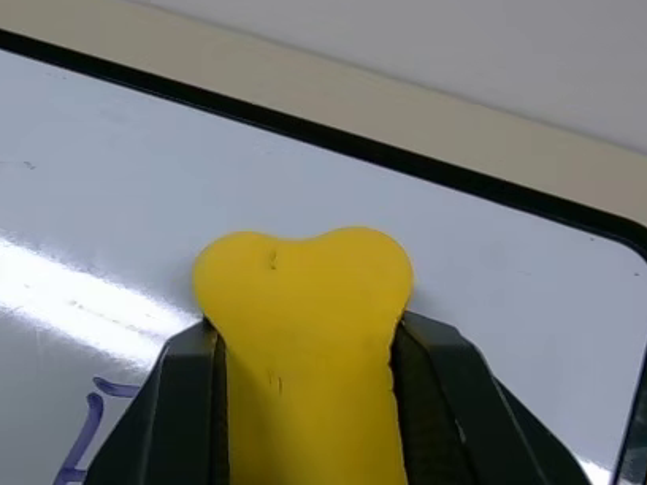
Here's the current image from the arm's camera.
**Which is farther from the spot the photo was taken from, point <338, 26> or the eraser at pixel <306, 379>?**
Point <338, 26>

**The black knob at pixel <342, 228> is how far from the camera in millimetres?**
Not in frame

**Answer this for the image: point <13, 83> closer to the camera than point <95, 373>?**
No

